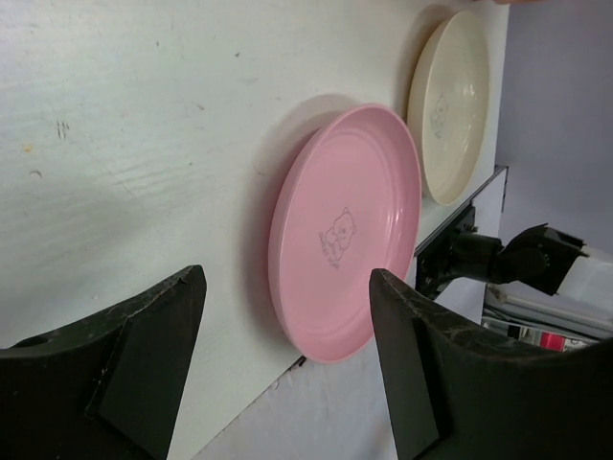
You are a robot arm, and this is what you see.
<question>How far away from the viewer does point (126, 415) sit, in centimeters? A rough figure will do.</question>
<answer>9 centimeters.</answer>
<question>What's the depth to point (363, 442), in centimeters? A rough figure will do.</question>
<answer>44 centimeters.</answer>
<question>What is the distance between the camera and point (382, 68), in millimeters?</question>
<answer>316 millimeters.</answer>
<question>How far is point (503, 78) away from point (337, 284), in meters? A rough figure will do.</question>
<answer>0.55 meters.</answer>
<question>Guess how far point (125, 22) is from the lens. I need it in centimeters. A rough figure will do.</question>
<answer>15 centimeters.</answer>
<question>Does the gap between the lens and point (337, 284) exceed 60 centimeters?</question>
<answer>No.</answer>
